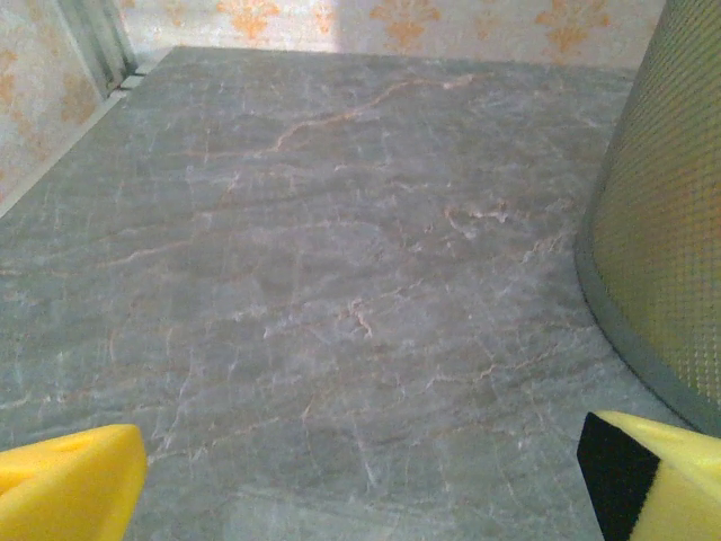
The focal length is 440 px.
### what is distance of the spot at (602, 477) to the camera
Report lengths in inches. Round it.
3 inches

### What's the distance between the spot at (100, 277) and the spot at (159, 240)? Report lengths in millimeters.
36 millimeters

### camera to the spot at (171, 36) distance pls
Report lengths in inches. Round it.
17 inches

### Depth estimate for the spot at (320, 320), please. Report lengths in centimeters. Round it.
21 centimeters

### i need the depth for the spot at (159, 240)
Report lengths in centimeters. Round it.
25 centimeters

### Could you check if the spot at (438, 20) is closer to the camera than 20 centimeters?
no

